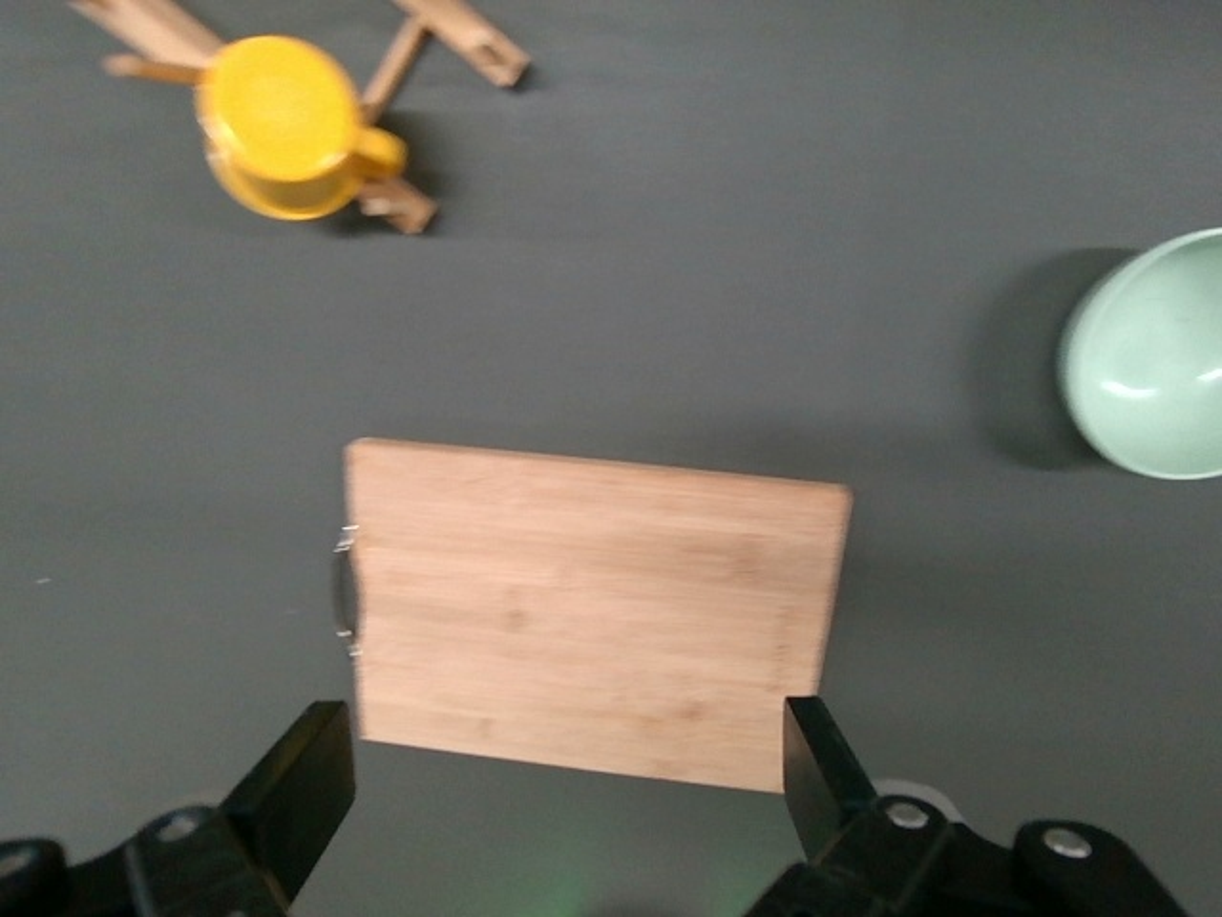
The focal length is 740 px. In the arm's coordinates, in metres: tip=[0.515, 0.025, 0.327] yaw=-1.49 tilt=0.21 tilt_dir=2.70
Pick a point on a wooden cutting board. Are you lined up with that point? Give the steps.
Wooden cutting board: at (569, 612)
Going straight down, the gripper lands at: (655, 423)
Error right in the picture ≈ -0.060 m
Error up in the picture ≈ -0.132 m
Picture right, in the arm's axes = (cos(yaw), sin(yaw)) = (cos(-1.49), sin(-1.49)) = (0.081, -0.997)
Picture up, in the arm's axes = (-sin(yaw), cos(yaw)) = (0.997, 0.081)
Move = error right × picture right + error up × picture up = -0.060 × (0.081, -0.997) + (-0.132) × (0.997, 0.081) = (-0.136, 0.049) m
Target = tip + move = (0.515, 0.025) + (-0.136, 0.049) = (0.379, 0.074) m
Length of the move = √((-0.136)² + 0.049²) = 0.145 m
Lined up (within 0.02 m)? 0.145 ≥ 0.02, so no
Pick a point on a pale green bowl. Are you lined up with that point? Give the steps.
Pale green bowl: at (1142, 339)
Going straight down, the gripper lands at: (655, 423)
Error right in the picture ≈ 0.290 m
Error up in the picture ≈ 0.052 m
Picture right, in the arm's axes = (cos(yaw), sin(yaw)) = (cos(-1.49), sin(-1.49)) = (0.081, -0.997)
Picture up, in the arm's axes = (-sin(yaw), cos(yaw)) = (0.997, 0.081)
Move = error right × picture right + error up × picture up = 0.290 × (0.081, -0.997) + 0.052 × (0.997, 0.081) = (0.075, -0.285) m
Target = tip + move = (0.515, 0.025) + (0.075, -0.285) = (0.590, -0.260) m
Length of the move = √(0.075² + (-0.285)²) = 0.295 m
Lined up (within 0.02 m)? 0.295 ≥ 0.02, so no
